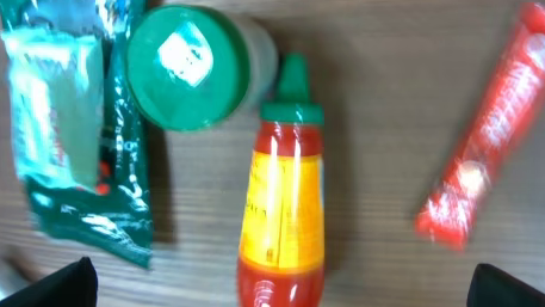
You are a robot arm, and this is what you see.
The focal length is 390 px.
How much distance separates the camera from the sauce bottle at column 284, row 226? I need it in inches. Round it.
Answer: Its depth is about 9in.
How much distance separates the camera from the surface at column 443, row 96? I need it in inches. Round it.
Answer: Its depth is about 10in.
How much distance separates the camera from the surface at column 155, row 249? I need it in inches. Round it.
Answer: Its depth is about 14in.
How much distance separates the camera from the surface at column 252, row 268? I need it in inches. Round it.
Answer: Its depth is about 10in.
